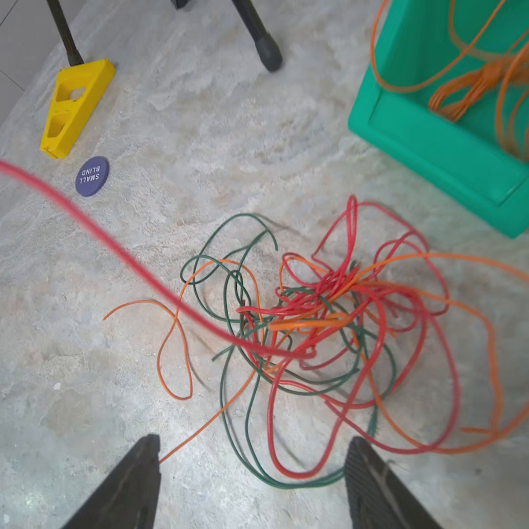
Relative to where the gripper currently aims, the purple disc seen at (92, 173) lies 18.9 centimetres left and 3.6 centimetres up.
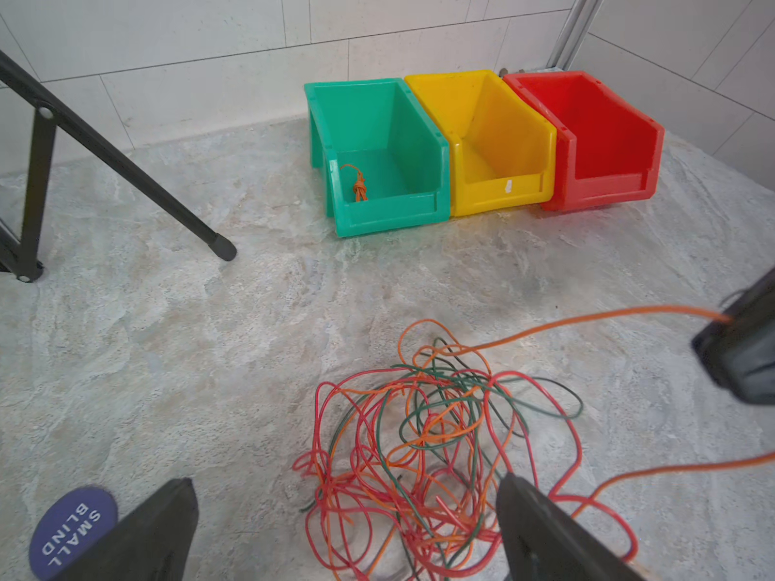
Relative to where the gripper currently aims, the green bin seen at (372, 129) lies 3.1 centimetres right and 8.8 centimetres up.
